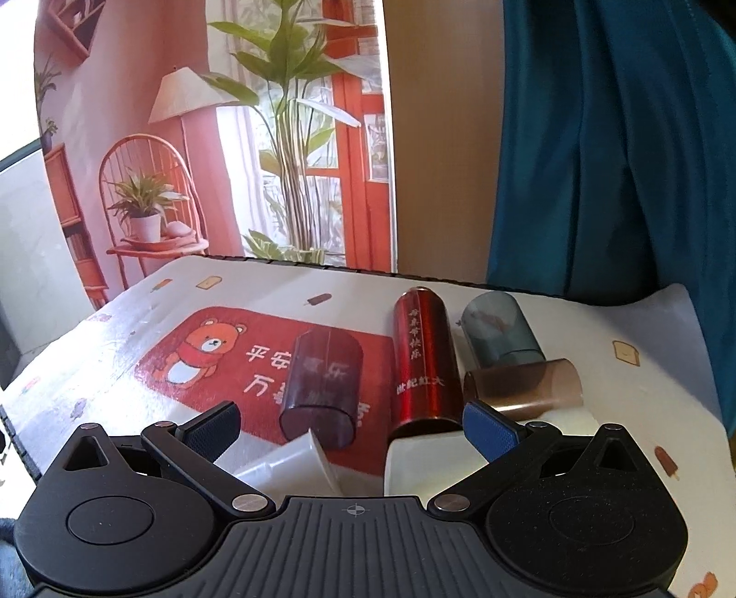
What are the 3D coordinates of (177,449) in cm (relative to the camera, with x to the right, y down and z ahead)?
(-4.6, 3.3, 7.4)

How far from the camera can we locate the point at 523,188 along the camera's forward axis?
15.15 inches

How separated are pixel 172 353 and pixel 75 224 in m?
0.999

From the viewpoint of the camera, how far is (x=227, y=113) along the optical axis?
0.643 metres

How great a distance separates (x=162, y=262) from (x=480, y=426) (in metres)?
1.061

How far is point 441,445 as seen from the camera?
200mm

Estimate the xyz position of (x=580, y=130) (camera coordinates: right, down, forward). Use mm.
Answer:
(257, -221, 288)

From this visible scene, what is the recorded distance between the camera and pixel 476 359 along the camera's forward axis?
32.2cm

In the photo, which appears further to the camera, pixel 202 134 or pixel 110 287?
pixel 110 287

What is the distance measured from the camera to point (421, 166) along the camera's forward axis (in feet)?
1.911

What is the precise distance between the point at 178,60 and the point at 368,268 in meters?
0.721

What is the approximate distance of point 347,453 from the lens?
279 mm

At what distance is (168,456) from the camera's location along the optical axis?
7.0 centimetres

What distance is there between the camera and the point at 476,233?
0.516m

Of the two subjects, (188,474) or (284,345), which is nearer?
(188,474)

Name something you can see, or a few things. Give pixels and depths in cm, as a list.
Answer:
- grey-blue cup (499, 336): 30.8 cm
- small white cup (295, 467): 20.5 cm
- dark purple cup (324, 382): 27.6 cm
- teal curtain (612, 152): 26.8 cm
- red metal cup (426, 364): 28.0 cm
- large cream cup (433, 462): 19.0 cm

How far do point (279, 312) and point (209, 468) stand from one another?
0.417 metres
